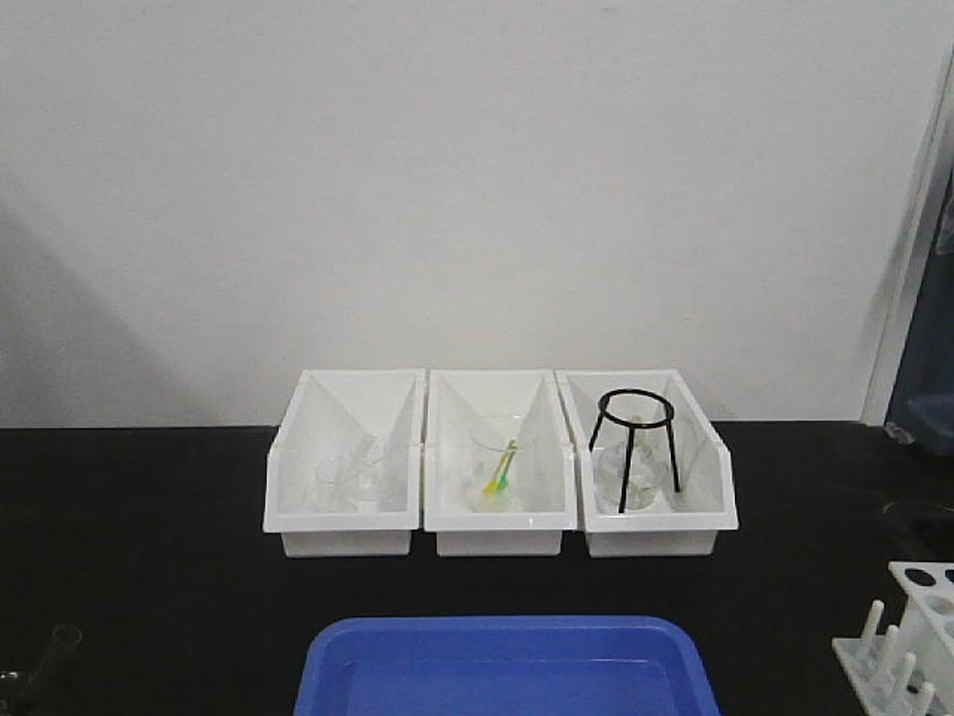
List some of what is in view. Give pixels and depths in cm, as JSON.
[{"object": "black wire tripod stand", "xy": [620, 391], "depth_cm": 91.5}, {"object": "beaker in middle bin", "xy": [495, 452], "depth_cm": 93.7}, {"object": "glassware in left bin", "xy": [342, 482], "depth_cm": 87.6}, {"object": "glass flask in right bin", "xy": [647, 485], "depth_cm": 85.0}, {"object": "grey pegboard drying rack", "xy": [923, 406], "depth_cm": 96.7}]
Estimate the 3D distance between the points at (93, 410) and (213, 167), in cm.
38.5
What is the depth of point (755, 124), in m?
0.87
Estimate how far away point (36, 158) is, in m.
0.85
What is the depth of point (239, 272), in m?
0.92
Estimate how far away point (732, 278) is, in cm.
94.2
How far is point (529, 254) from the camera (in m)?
0.92
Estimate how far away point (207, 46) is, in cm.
81.8
